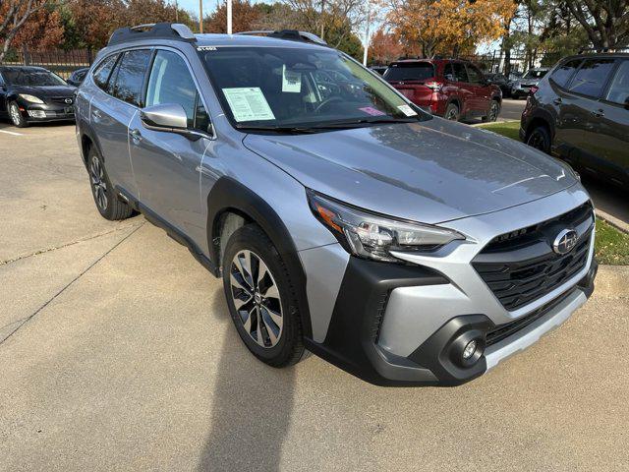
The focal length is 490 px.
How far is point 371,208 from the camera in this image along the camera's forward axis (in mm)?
2062

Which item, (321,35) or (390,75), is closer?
(390,75)

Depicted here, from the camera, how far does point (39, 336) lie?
3102 millimetres

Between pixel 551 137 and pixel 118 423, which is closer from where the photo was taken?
pixel 118 423

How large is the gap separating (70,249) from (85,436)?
2.56 m

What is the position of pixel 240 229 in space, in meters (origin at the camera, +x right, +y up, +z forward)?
(-0.40, 0.03, 2.62)

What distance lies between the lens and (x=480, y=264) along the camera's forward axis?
2.01 metres

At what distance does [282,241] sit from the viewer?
2.26 meters

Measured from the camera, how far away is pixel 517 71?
1435 inches

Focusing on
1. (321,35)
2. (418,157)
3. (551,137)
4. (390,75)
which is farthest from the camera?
(321,35)

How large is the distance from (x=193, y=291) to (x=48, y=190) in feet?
12.5

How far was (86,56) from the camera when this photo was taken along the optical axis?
1494 inches

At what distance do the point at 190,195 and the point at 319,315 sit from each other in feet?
4.43

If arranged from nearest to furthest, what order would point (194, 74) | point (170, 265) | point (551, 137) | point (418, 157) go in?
point (418, 157) < point (194, 74) < point (170, 265) < point (551, 137)

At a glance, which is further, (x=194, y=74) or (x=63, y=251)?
(x=63, y=251)

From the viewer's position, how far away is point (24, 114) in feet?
37.8

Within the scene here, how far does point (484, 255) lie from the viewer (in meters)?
2.02

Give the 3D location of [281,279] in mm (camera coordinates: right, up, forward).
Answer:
(-157, -208, 2340)

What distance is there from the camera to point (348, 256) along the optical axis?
2.04 metres

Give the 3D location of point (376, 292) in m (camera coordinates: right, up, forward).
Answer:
(0.25, -0.23, 1.96)

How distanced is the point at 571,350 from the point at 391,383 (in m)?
1.49

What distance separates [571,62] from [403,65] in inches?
218

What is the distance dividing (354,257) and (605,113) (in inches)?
185
